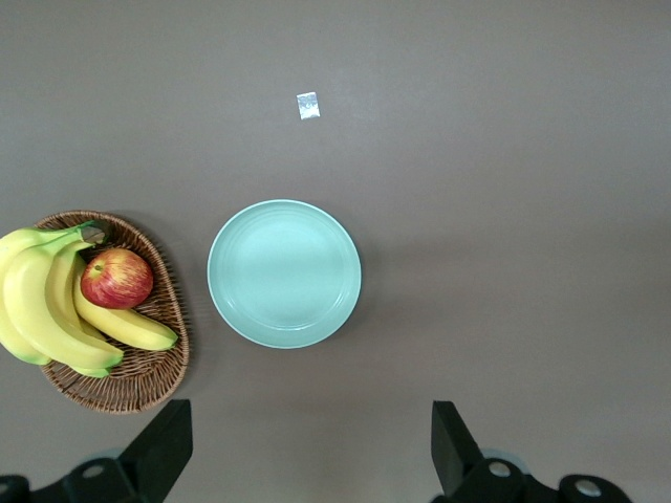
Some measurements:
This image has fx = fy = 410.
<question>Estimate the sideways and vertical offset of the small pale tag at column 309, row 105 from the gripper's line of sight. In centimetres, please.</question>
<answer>left: 2.6 cm / up: 21.9 cm</answer>
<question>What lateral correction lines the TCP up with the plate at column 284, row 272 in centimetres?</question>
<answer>left: 6.2 cm</answer>
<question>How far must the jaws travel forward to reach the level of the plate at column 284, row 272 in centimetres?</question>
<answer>approx. 37.9 cm</answer>
